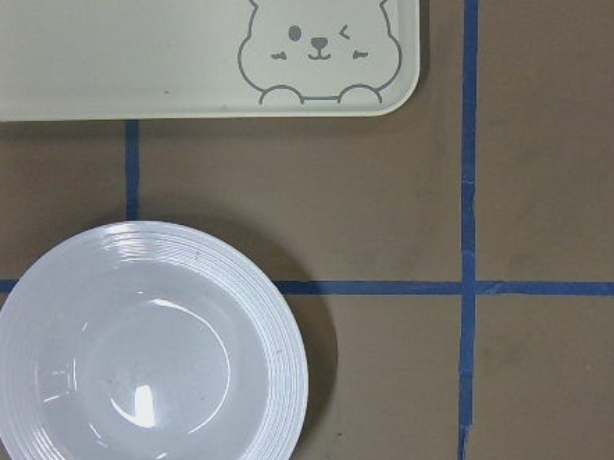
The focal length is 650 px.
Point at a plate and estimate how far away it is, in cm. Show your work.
Position in the image: (150, 381)
Endpoints: (7, 450), (285, 302)
Span in pixels = sqrt((285 - 7)^2 + (450 - 302)^2) = 315 px
True span: about 22.3 cm
Depth = focal length * true span / span in pixels = 650 * 22.3 / 315 = 46.0 cm
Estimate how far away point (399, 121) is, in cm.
46.4
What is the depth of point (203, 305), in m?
0.46
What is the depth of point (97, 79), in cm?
46.2
